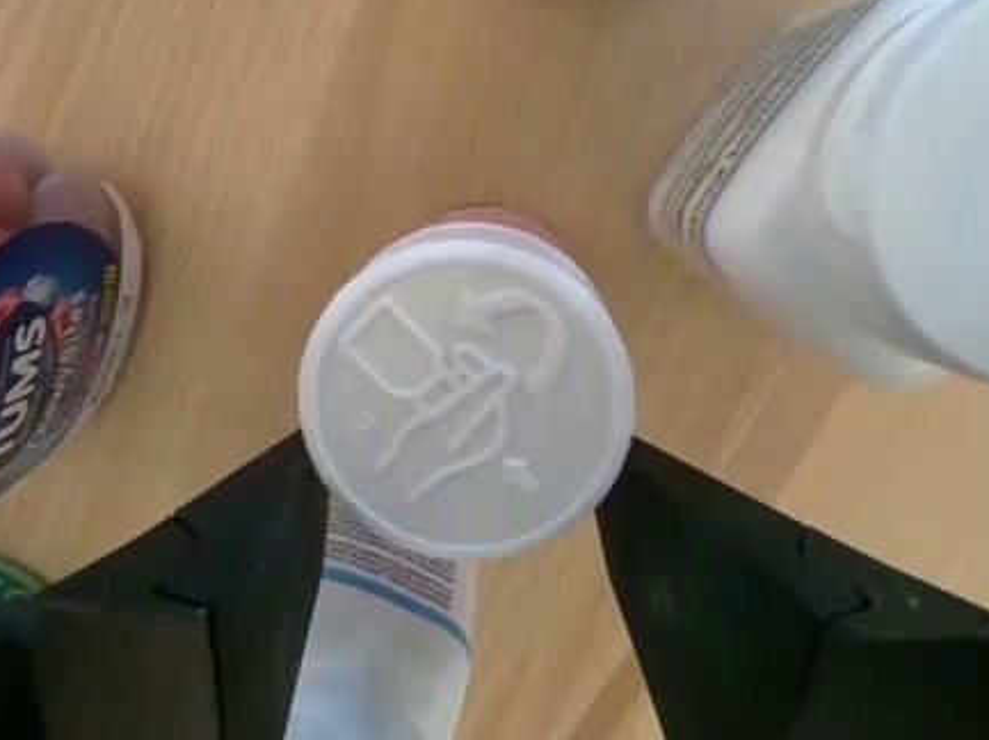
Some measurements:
Question: If the image is covered over from the bottom upward, is the large white bottle at (962, 147) hidden before the white cap at (350, 467)?
1) no
2) yes
Answer: 1) no

Question: After rotating the image 180 degrees, does the large white bottle at (962, 147) appear to the left of the white cap at (350, 467)?
1) yes
2) no
Answer: 1) yes

Question: If a sheet were pulled sideways across the picture so it covered the white cap at (350, 467) before the large white bottle at (962, 147), which side would it come from, left or right?
1) left
2) right
Answer: 1) left

